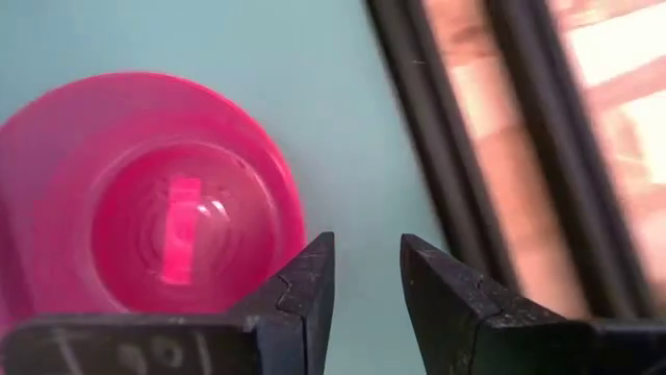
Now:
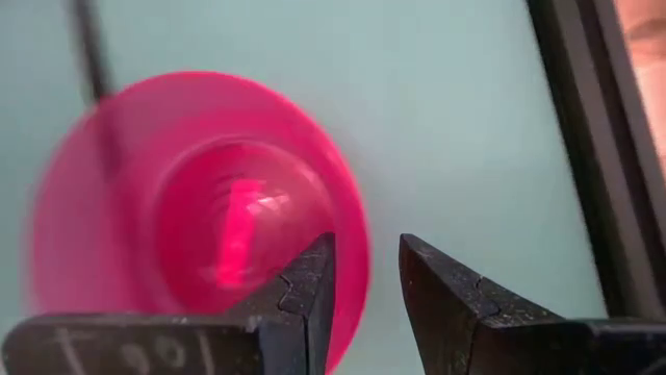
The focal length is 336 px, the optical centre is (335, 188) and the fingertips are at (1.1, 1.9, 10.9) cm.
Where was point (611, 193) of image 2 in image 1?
[447, 194]
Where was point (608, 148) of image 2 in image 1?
[438, 150]
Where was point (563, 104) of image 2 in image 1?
[407, 103]
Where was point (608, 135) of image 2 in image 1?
[437, 138]
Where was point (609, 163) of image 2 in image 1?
[441, 166]
